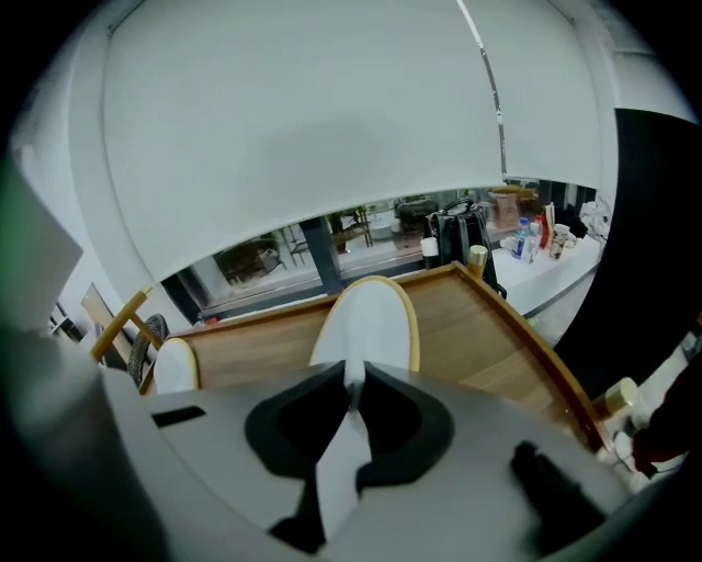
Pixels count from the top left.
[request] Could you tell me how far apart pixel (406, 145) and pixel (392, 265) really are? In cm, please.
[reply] 50.3cm
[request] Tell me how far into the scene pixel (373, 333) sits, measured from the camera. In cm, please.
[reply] 13.9cm
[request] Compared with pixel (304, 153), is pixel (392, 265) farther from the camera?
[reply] yes
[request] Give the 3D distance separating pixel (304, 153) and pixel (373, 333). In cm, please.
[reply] 54.0cm
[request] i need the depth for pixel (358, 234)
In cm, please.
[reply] 94.1cm
